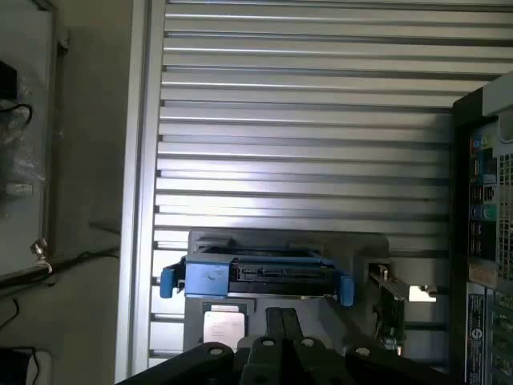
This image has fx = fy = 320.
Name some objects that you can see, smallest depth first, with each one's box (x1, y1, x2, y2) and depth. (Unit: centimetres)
1. clear plastic bag: [0, 62, 45, 217]; 109.1 cm
2. black cable: [0, 248, 119, 290]; 113.1 cm

